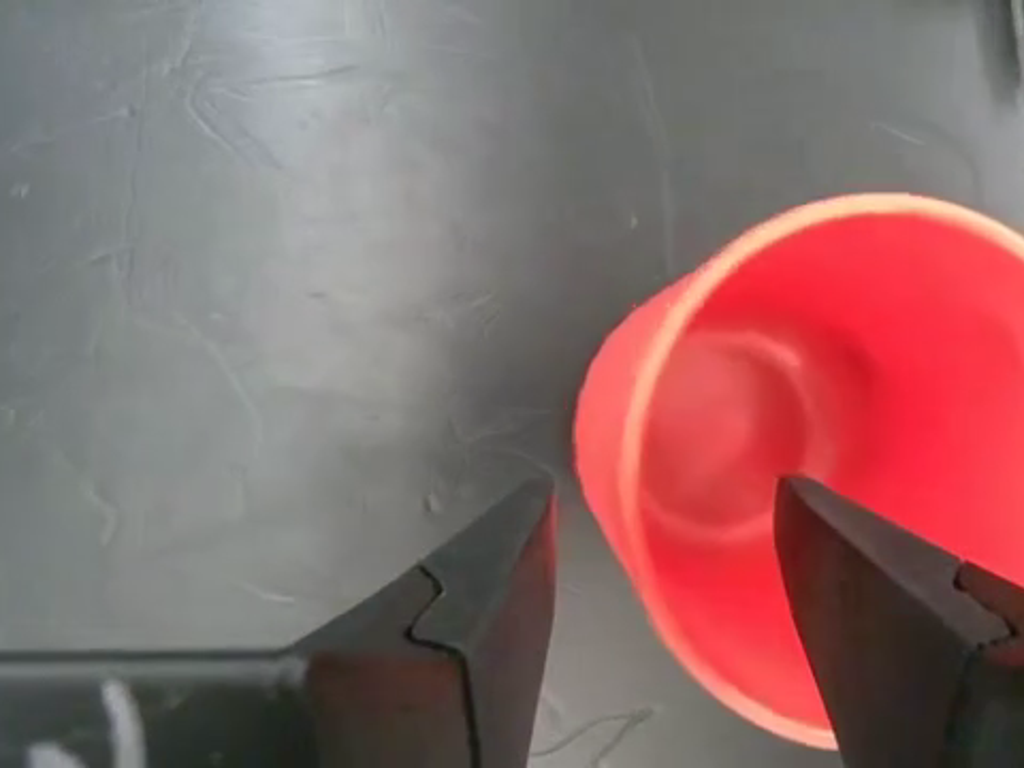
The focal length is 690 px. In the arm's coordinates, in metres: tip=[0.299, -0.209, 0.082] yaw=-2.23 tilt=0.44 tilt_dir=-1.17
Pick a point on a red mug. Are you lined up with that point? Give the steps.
Red mug: pixel (856, 446)
Spot straight below the gripper: (596, 477)
Gap right in the picture ≈ 0.069 m
Gap up in the picture ≈ 0.006 m
Picture right, in the arm's axes = (cos(yaw), sin(yaw)) = (cos(-2.23), sin(-2.23)) = (-0.612, -0.790)
Picture up, in the arm's axes = (-sin(yaw), cos(yaw)) = (0.790, -0.612)
Move = gap right * picture right + gap up * picture up = 0.069 * (-0.612, -0.790) + 0.006 * (0.790, -0.612) = (-0.037, -0.058) m
Goal = tip + move = (0.299, -0.209) + (-0.037, -0.058) = (0.262, -0.267) m
Distance to move = sqrt((-0.037)^2 + (-0.058)^2) = 0.069 m
Lined up (within 0.02 m)? 0.069 >= 0.02, so no
